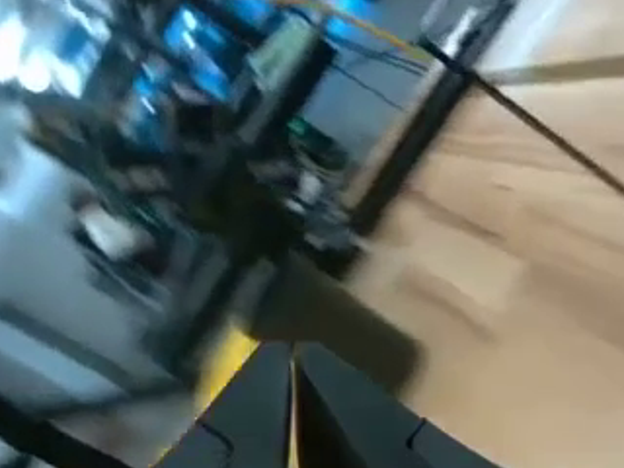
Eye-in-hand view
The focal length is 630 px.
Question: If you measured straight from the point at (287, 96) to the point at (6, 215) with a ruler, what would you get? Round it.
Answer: about 383 centimetres

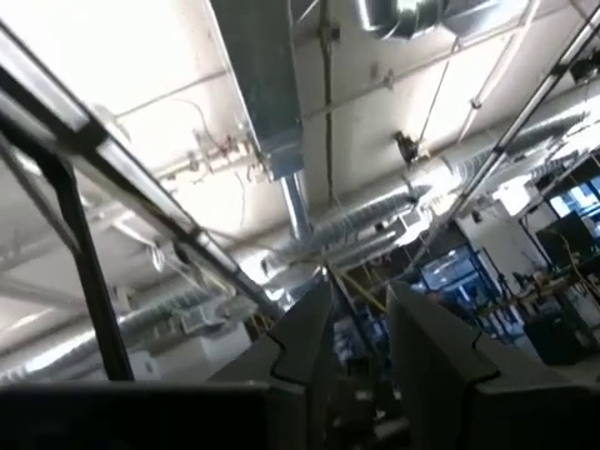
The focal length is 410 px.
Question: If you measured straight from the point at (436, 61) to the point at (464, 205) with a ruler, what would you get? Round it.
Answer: about 247 centimetres

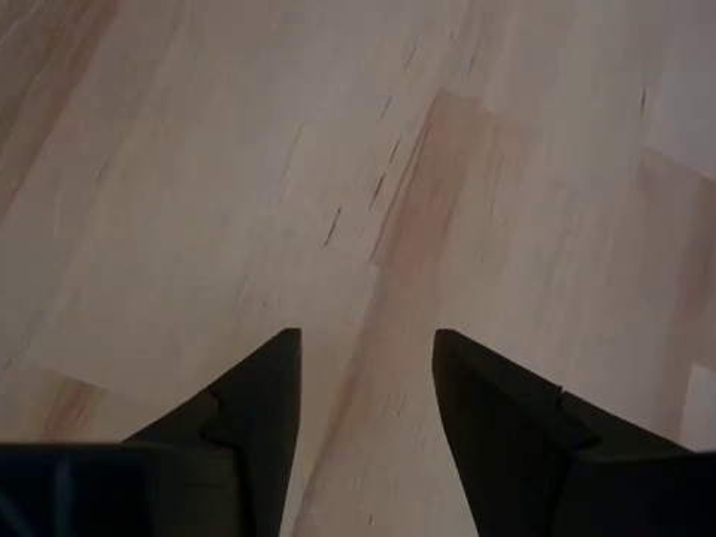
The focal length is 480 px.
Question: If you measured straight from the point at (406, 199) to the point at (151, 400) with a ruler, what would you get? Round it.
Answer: about 11 centimetres

